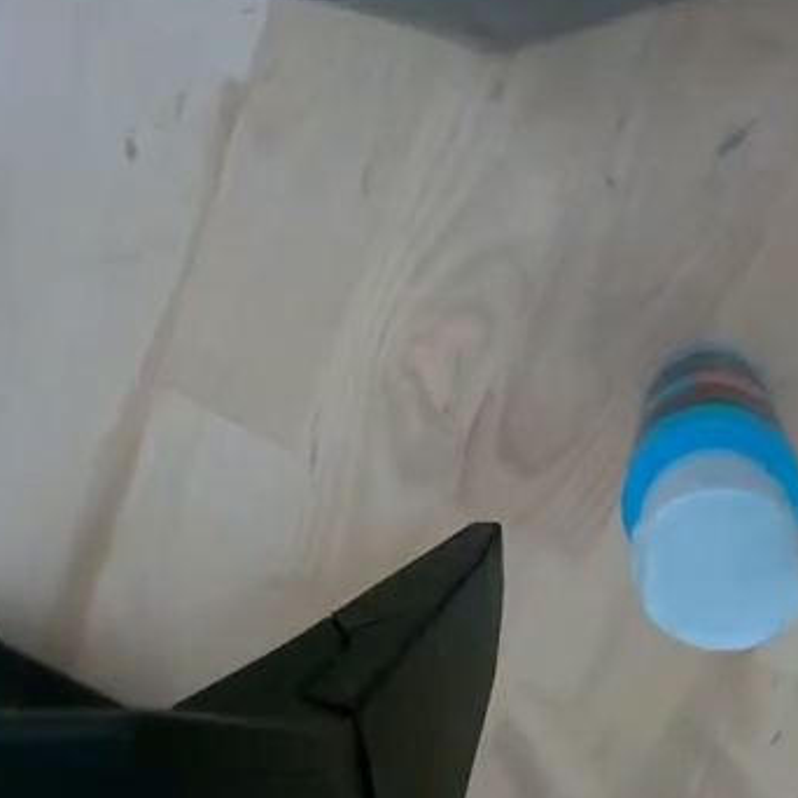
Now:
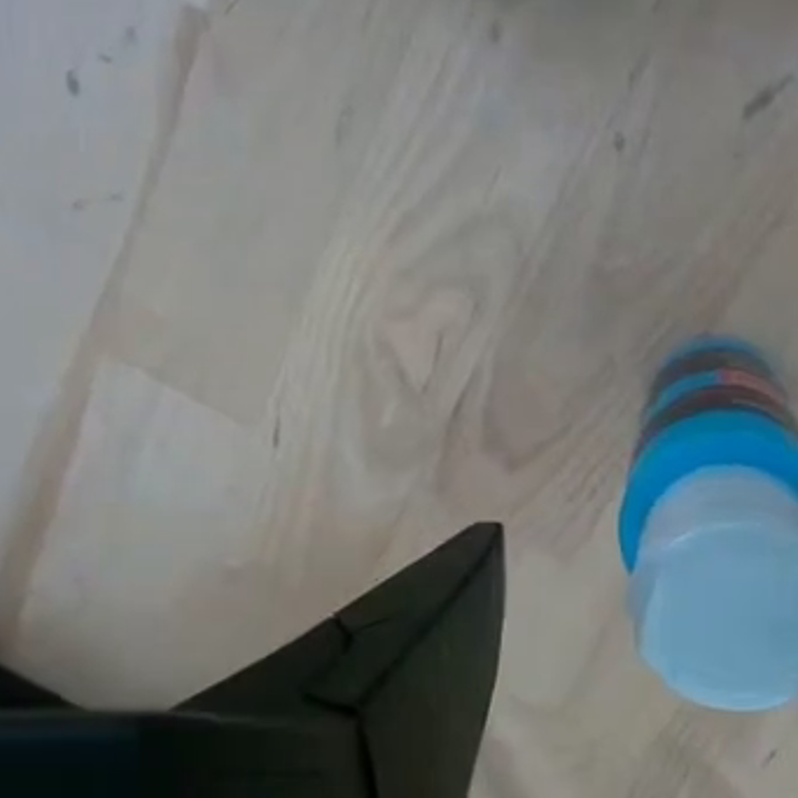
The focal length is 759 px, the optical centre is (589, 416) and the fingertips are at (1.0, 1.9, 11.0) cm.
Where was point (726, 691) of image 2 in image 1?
[716, 633]
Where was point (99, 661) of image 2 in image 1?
[155, 669]
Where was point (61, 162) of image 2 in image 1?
[119, 218]
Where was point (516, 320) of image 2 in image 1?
[525, 342]
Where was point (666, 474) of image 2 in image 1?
[658, 461]
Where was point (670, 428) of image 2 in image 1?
[662, 422]
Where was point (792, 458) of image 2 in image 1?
[770, 443]
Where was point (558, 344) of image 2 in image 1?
[564, 361]
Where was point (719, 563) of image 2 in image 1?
[706, 527]
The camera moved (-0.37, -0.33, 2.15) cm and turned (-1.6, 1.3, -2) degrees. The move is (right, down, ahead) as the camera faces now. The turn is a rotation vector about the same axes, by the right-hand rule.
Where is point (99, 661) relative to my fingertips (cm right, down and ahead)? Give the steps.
Same point in image 1: (155, 669)
Lens distortion: small
Without the rotation = (155, 669) rotated by (1.6, -1.3, 2) degrees = (127, 633)
Disparity in x = 127 - 99 = 28 px
Pixels from centre = 127 - 589 = -462 px
Depth = (focal length × move right - pixels from centre × move ahead) / disparity = (759 × (-0.37) - (-462) × 2.15) / 28 = (-280.83 - (-993.3)) / 28 = 712.47 / 28 = 25.4 cm
Right of the camera ≈ -16.6 cm
Down from the camera ≈ 8.3 cm
From the fingertips = (right, down, depth) - fingertips = (-16.6, 8.3, 25.4) - (1.0, 1.9, 11.0) = (-17.6, 6.4, 14.4) cm
Between the fingers? no
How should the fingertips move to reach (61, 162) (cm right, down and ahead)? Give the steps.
Same point in image 1: (119, 218)
Lens distortion: small
Without the rotation = (119, 218) rotated by (1.6, -1.3, 2) degrees = (99, 175)
Disparity in x = 99 - 61 = 38 px
Pixels from centre = 99 - 589 = -490 px
Depth = (focal length × move right - pixels from centre × move ahead) / disparity = (759 × (-0.37) - (-490) × 2.15) / 38 = (-280.83 - (-1053.5)) / 38 = 772.67 / 38 = 20.3 cm
Right of the camera ≈ -14.3 cm
Down from the camera ≈ -6.9 cm
From the fingertips = (right, down, depth) - fingertips = (-14.3, -6.9, 20.3) - (1.0, 1.9, 11.0) = (-15.3, -8.8, 9.3) cm
Between the fingers? no
